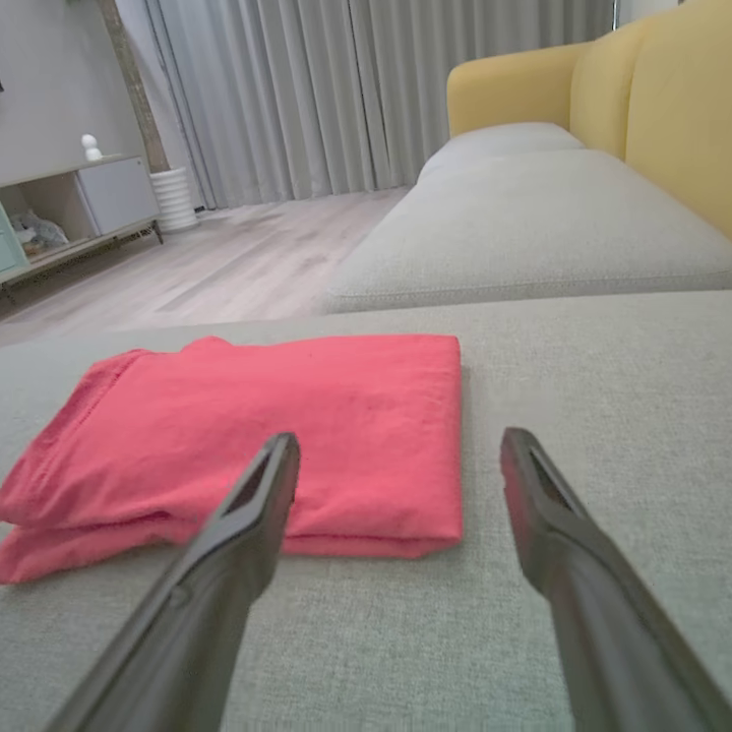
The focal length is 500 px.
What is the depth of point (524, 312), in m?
0.404
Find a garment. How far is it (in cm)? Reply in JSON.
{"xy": [136, 459], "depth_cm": 22.3}
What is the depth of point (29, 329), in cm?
185.0
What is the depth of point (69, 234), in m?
2.484
